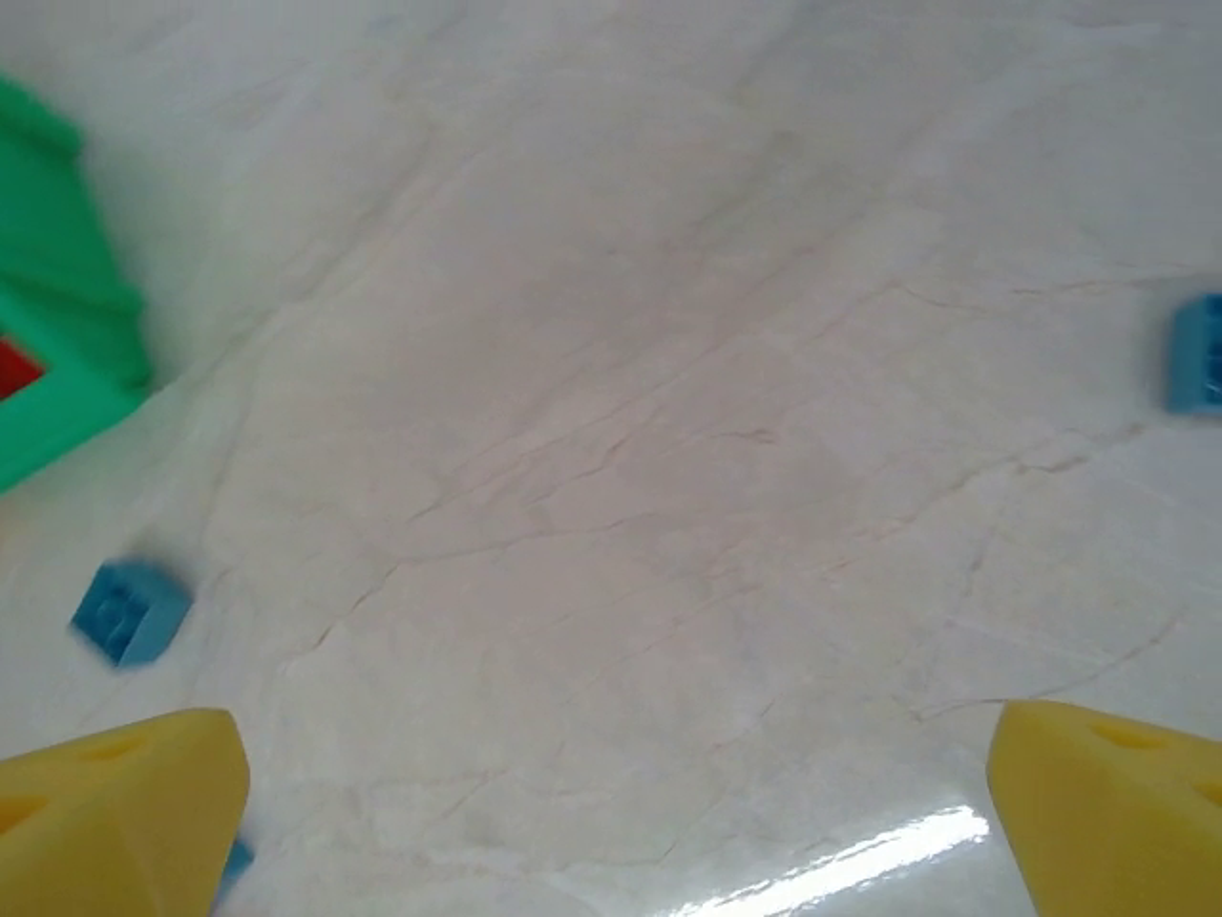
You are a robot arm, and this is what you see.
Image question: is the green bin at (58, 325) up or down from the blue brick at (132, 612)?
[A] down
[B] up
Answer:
[B]
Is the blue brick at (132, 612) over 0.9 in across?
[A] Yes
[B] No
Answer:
[A]
